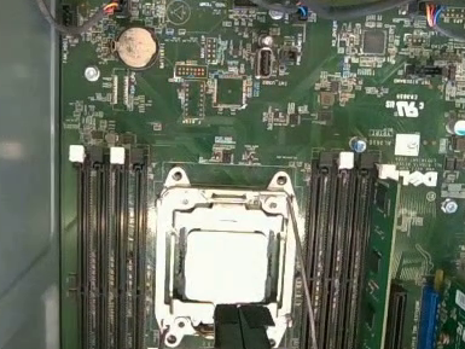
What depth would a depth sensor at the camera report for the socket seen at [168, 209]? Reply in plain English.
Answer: It's about 260 millimeters away.
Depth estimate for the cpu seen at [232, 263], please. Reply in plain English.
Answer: 262 millimeters.
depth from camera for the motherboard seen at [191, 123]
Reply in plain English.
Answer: I'd say 255 millimeters.
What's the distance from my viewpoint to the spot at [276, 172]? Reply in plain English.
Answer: Approximately 262 millimeters.
